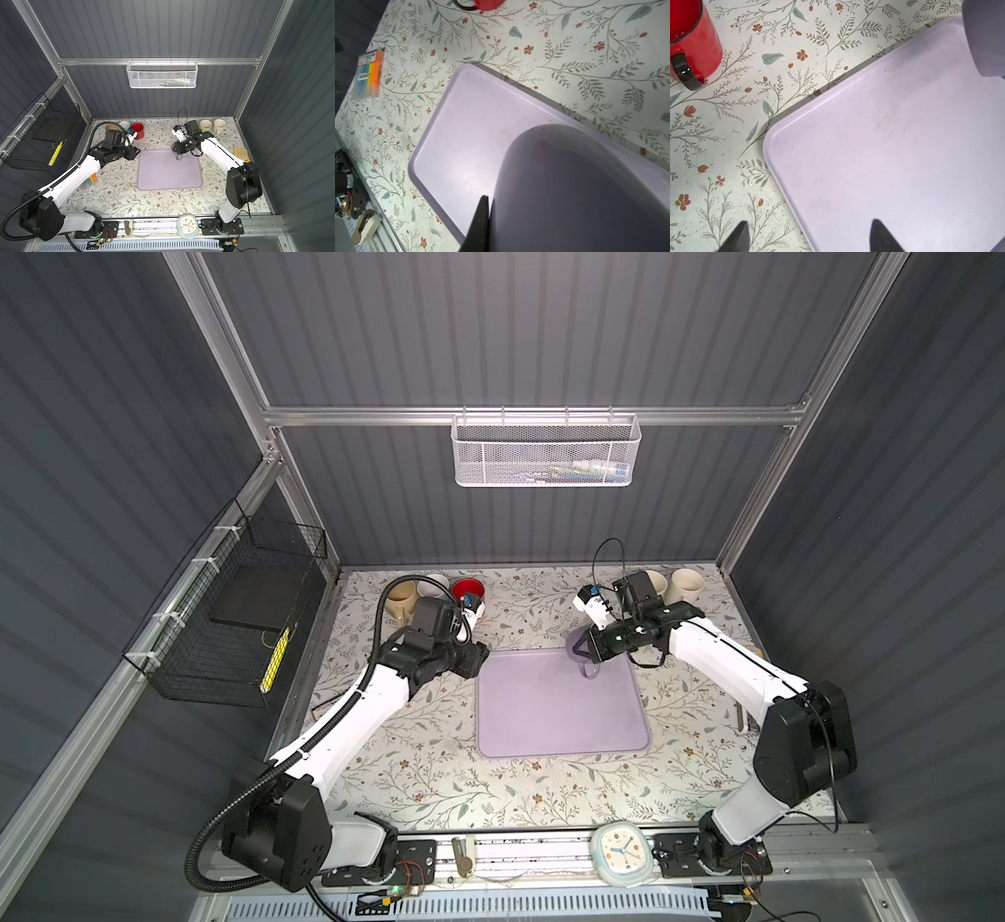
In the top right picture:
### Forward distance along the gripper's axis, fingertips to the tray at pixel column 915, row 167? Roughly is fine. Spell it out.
Fifteen centimetres

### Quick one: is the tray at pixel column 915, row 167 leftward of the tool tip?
No

